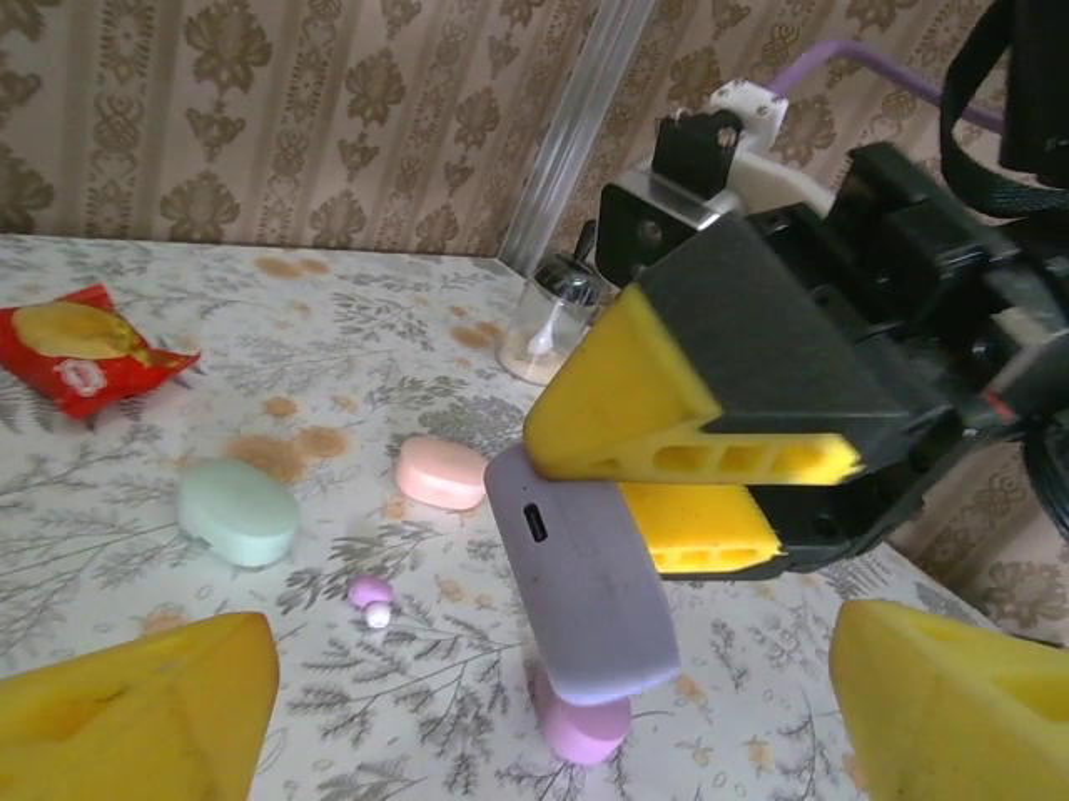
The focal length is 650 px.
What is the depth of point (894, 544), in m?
0.667
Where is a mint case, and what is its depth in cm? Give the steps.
Pixel: (239, 513)
Endpoints: (181, 477), (290, 546)
Apparent span = √((290 - 181)² + (546 - 477)²) = 129 px
Physical span ≈ 6.0 cm
Depth = focal length · physical span / apparent span = 650 · 6.0 / 129 = 30.2 cm
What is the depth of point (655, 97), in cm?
76.0
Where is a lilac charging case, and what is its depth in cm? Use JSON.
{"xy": [585, 584], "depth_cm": 11.9}
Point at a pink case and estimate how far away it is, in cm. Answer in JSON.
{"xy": [443, 473], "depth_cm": 38.8}
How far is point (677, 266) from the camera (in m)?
0.133
